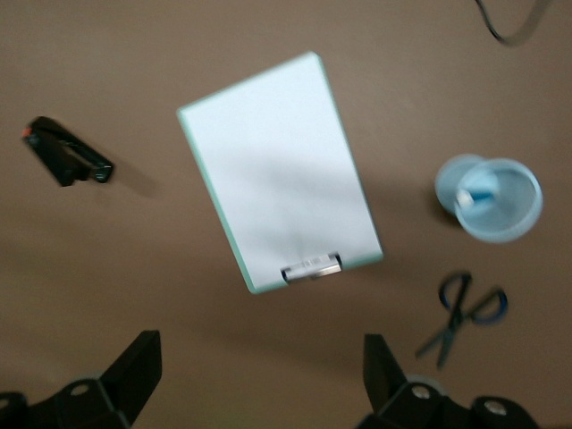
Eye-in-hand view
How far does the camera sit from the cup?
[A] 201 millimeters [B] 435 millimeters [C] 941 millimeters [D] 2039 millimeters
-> B
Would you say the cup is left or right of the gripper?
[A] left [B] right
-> B
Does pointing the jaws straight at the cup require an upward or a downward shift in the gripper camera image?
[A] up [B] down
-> A
